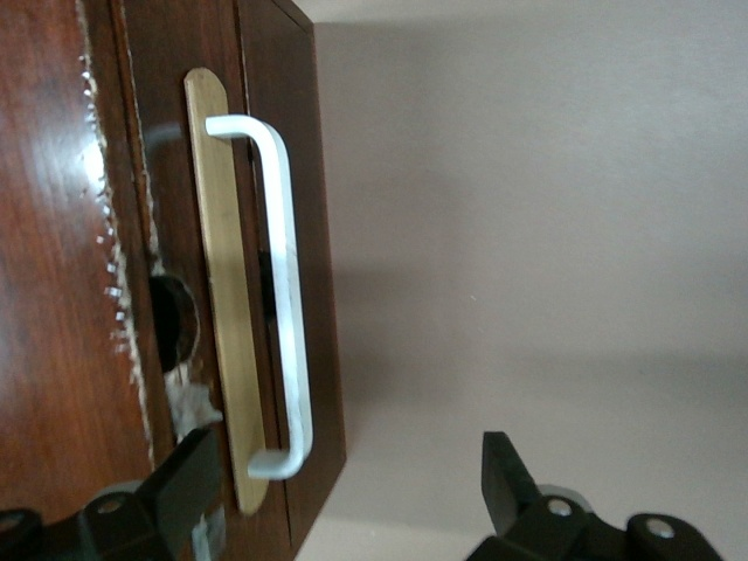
Operator: Give a pixel on the handle, and its distance along the optical axis in mm.
Robot: (x=286, y=293), 196 mm
